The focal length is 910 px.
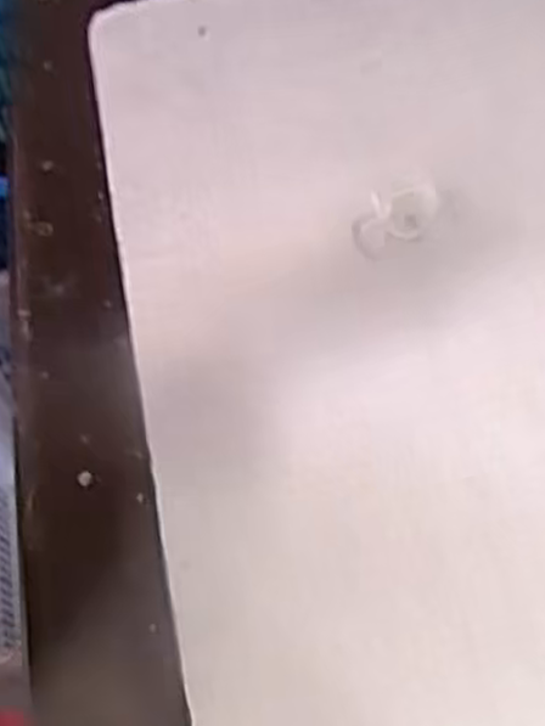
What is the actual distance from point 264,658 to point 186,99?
0.229m

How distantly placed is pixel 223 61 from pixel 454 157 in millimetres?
112

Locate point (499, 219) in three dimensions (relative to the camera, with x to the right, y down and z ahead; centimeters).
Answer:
(7.8, -4.8, 32.1)

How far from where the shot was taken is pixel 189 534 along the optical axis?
0.884ft

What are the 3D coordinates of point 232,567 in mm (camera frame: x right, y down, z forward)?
(-12, 59, 261)

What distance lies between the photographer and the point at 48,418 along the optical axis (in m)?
0.309

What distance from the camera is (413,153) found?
0.340 m

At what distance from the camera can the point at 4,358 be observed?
3.565 feet

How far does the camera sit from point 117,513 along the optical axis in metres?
0.284

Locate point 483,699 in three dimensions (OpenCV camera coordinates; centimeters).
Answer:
(5.5, 8.9, 22.6)

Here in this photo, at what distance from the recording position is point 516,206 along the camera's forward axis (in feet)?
1.060

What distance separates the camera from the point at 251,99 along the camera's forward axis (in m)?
0.377

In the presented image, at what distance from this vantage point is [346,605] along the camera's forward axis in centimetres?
24.7

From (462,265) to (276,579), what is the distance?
0.127 metres

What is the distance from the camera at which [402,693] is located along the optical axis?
0.230m

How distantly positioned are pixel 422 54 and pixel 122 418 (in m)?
0.182

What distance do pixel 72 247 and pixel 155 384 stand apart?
7.6 cm
